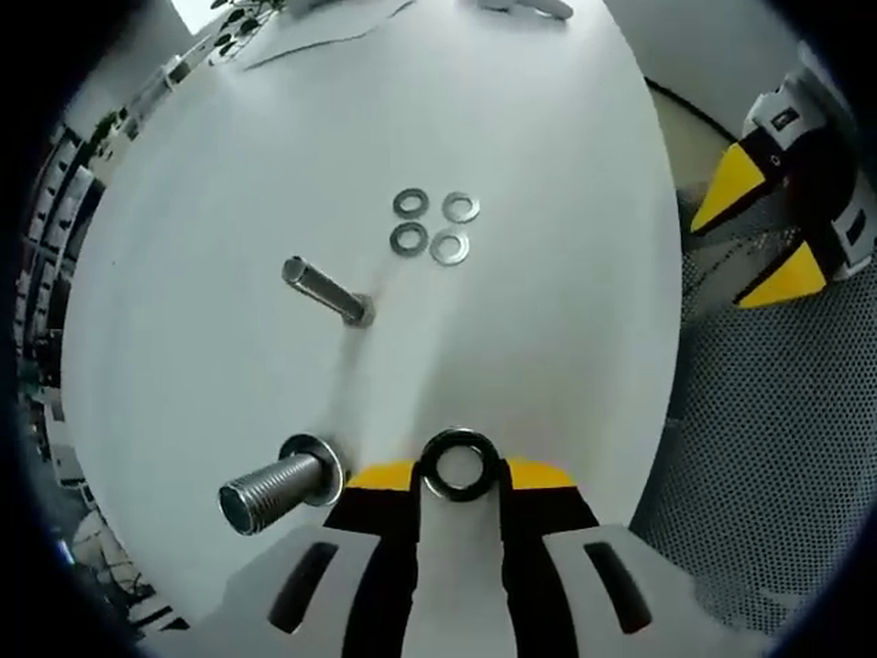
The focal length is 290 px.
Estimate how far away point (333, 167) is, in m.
0.15
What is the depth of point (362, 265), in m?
0.14
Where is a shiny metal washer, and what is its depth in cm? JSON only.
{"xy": [452, 233], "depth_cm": 13.8}
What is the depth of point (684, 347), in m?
0.13
